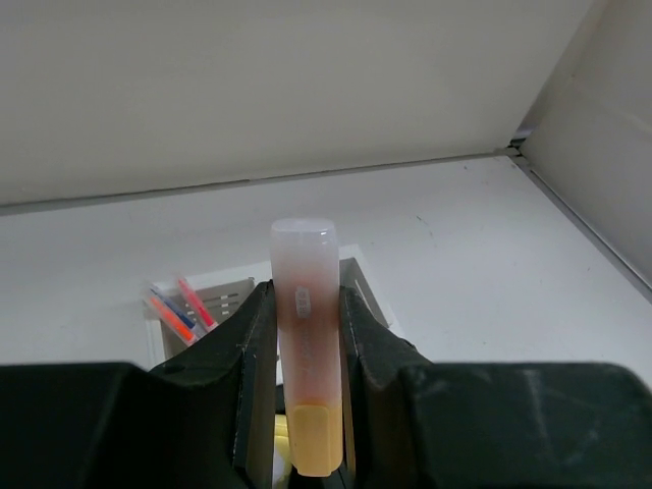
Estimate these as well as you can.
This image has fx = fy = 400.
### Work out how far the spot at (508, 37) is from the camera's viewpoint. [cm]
57.8 cm

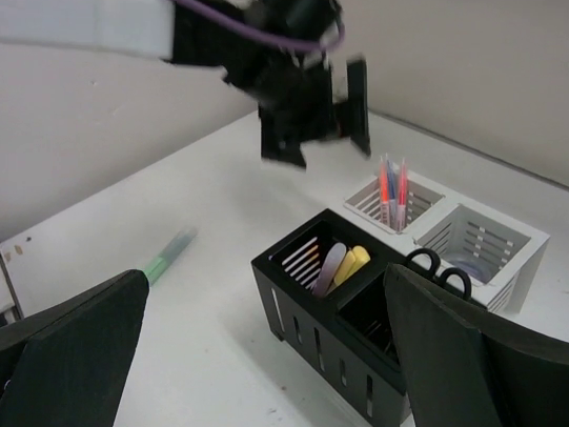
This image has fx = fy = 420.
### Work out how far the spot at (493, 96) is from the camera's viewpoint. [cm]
65.0 cm

